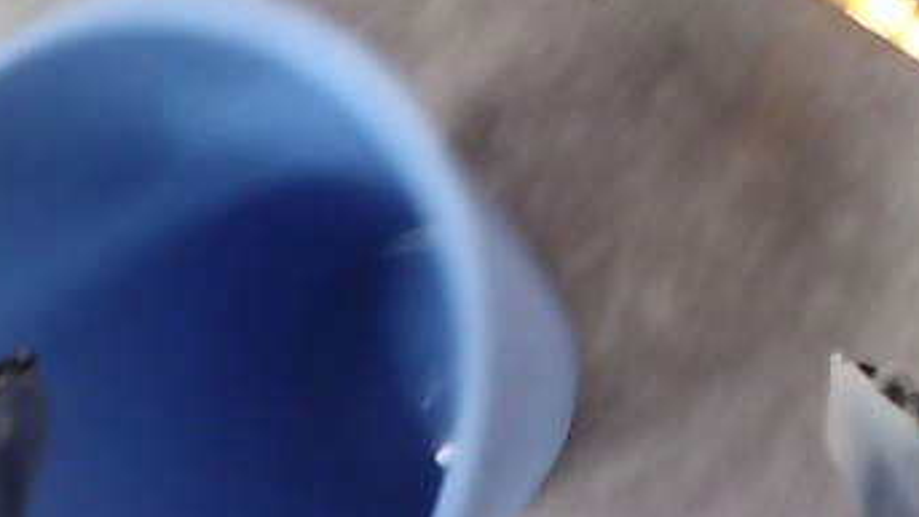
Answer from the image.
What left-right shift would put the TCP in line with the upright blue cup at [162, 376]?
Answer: 1.9in left
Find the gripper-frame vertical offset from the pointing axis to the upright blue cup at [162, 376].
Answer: 1.1in down
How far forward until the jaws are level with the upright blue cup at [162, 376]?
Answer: 2.0in
